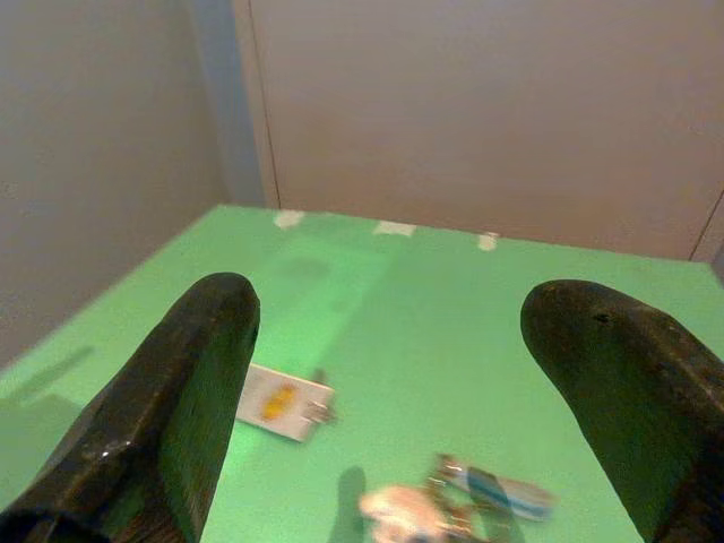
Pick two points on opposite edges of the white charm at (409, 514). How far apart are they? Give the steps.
Physical span ≈ 4.5 cm
Edges: (363, 514), (442, 514)
Span in the image = 442 - 363 = 79 px
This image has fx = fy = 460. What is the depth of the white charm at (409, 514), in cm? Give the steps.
Depth = focal length · physical span / span in the image = 460 · 4.5 / 79 = 26.2 cm
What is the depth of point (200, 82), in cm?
92.4
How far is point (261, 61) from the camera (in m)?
0.90
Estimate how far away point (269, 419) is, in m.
0.32
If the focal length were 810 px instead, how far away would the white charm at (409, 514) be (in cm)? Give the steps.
Depth = focal length · physical span / span in the image = 810 · 4.5 / 79 = 46.1 cm
